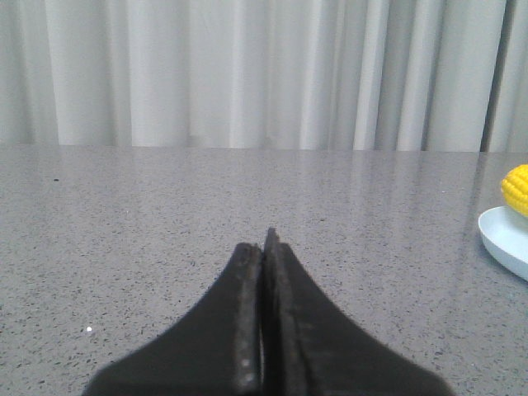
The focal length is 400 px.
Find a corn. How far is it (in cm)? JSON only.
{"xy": [514, 186], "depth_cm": 40.8}
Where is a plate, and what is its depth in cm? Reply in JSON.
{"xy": [503, 226], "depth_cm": 40.8}
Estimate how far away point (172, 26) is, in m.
0.696
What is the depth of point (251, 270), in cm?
9.9
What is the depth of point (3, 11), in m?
0.681
